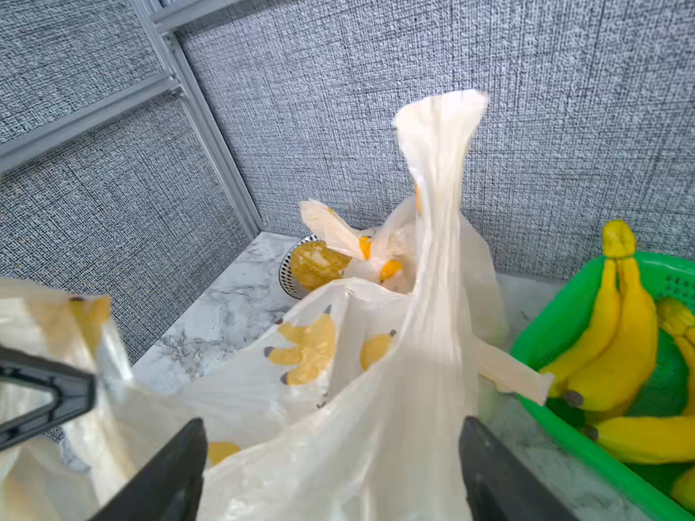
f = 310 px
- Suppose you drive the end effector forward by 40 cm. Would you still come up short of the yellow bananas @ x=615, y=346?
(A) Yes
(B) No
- (B) No
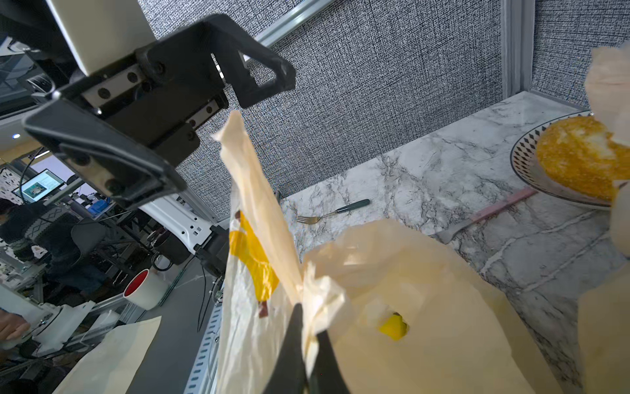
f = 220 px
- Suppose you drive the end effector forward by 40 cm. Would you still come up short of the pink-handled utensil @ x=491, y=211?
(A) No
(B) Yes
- (A) No
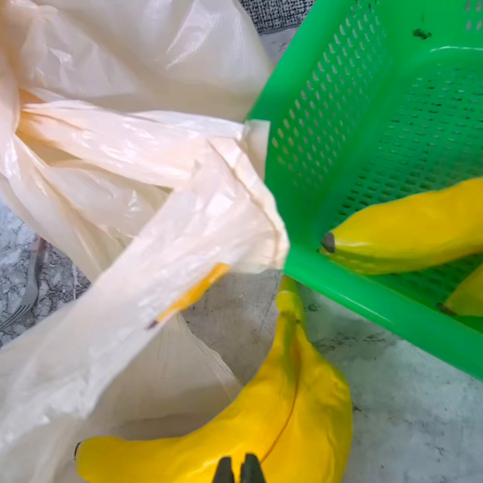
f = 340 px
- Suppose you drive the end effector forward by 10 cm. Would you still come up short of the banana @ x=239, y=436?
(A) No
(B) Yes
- (A) No
